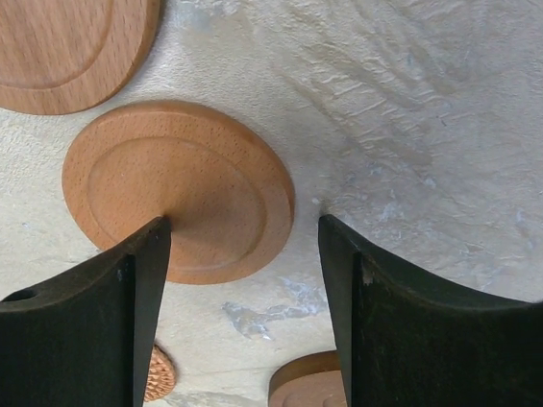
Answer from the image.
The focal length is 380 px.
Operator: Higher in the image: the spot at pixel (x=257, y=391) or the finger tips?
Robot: In the image, the finger tips appear higher than the spot at pixel (x=257, y=391).
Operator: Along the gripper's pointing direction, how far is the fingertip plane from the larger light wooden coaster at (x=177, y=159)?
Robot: Estimated 0.9 centimeters.
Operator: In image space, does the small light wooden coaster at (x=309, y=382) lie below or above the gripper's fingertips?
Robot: The small light wooden coaster at (x=309, y=382) appears below the gripper's fingertips in the shot.
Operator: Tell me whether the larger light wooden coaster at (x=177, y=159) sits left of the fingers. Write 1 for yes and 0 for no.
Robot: 1
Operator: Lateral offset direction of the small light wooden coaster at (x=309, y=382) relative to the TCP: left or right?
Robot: Easy: right.
